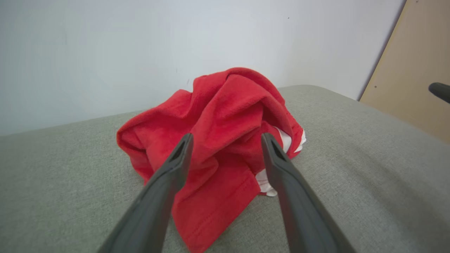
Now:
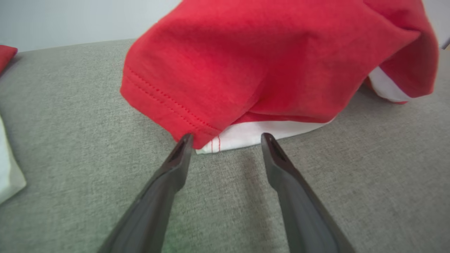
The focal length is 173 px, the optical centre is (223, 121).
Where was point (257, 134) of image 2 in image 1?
hidden
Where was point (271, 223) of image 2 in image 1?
out of view
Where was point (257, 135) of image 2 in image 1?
hidden
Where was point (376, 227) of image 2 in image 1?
out of view
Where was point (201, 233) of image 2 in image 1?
out of view
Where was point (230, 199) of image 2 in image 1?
out of view
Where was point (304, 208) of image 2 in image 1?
on the gripper
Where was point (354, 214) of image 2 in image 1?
out of view
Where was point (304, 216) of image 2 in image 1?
on the gripper
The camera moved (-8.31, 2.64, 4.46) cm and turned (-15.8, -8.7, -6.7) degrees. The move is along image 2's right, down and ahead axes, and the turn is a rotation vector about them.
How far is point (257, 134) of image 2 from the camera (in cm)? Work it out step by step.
Same point in image 1: hidden, so can't triangulate
Depth by eye ≈ 12.6 cm
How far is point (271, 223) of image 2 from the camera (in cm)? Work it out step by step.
Same point in image 1: out of view, so can't triangulate
Depth by eye ≈ 9.7 cm
